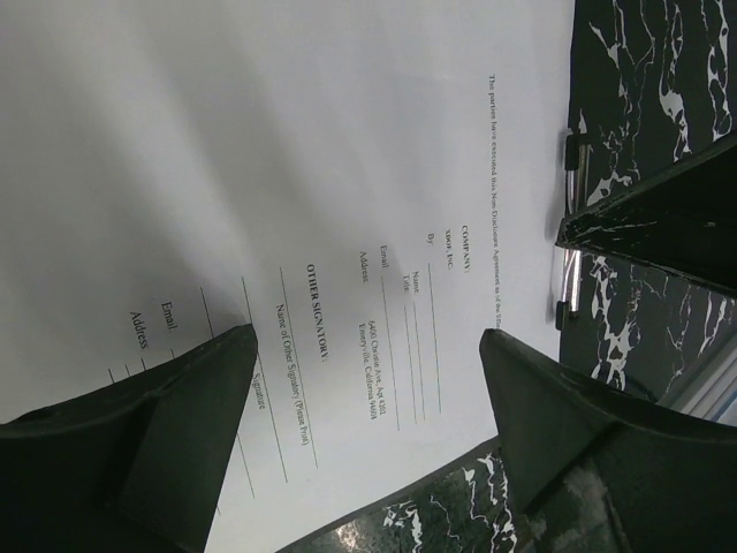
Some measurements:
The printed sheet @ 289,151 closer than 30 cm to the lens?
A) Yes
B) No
A
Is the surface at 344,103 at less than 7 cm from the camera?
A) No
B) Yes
A
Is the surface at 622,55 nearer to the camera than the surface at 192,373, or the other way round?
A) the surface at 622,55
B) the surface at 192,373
B
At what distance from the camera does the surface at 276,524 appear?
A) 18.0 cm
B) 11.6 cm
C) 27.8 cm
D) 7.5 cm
A
